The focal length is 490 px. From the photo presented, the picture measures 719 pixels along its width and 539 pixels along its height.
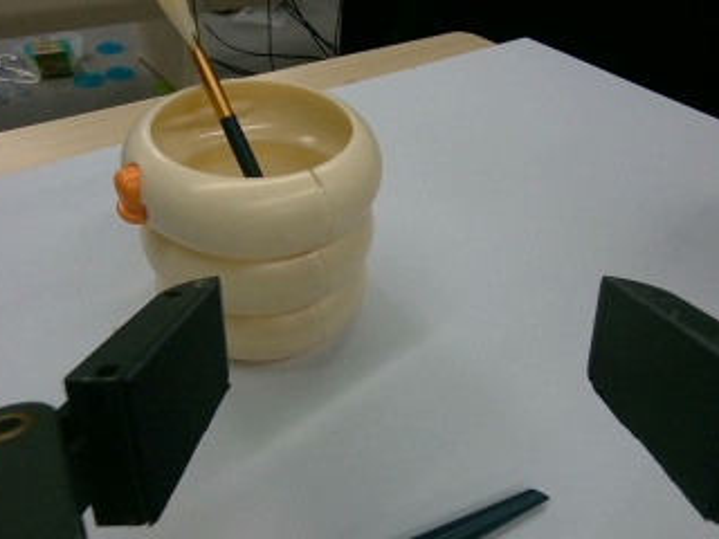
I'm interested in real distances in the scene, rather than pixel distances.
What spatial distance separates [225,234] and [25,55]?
2.173 m

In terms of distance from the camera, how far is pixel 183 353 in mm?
80

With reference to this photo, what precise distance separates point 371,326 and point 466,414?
0.210ft

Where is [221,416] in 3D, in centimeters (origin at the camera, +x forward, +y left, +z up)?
(21.0, 5.9, -6.3)

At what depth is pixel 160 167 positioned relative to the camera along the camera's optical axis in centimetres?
17.1

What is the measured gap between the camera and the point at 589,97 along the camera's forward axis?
49.0 centimetres

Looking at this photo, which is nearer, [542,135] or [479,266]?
[479,266]

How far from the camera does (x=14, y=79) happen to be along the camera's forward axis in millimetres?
1756

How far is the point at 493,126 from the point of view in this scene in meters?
0.424

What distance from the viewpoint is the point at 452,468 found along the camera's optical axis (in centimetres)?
20.2

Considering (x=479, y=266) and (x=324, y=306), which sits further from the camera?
(x=479, y=266)

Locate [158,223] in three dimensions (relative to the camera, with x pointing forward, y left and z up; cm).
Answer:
(17.6, 7.2, 1.6)

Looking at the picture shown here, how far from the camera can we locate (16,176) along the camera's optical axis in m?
0.318

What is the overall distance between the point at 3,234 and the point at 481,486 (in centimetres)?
28.5

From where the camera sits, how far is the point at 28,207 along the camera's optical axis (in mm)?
297

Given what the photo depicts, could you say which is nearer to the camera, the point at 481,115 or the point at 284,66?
the point at 481,115

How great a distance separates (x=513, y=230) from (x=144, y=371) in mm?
289

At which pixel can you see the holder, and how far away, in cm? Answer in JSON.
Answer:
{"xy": [261, 225], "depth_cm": 17.0}
